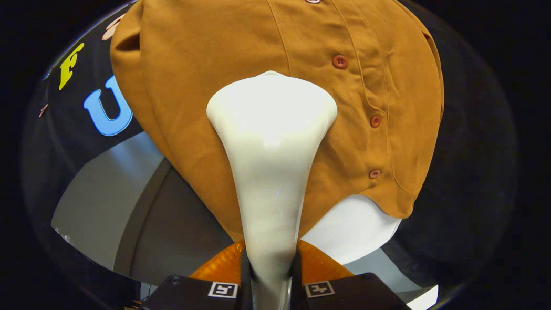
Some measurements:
straight-line distance the brown shirt at (247, 52) to pixel (384, 72) - 146 mm
pixel (320, 163) observed depth - 178 mm
the white steamer at (271, 152) z-depth - 108 mm
camera range to pixel (282, 233) - 101 mm
pixel (384, 72) observed depth - 142 mm
Distance (the white steamer at (271, 152), pixel (285, 233)) - 61 mm
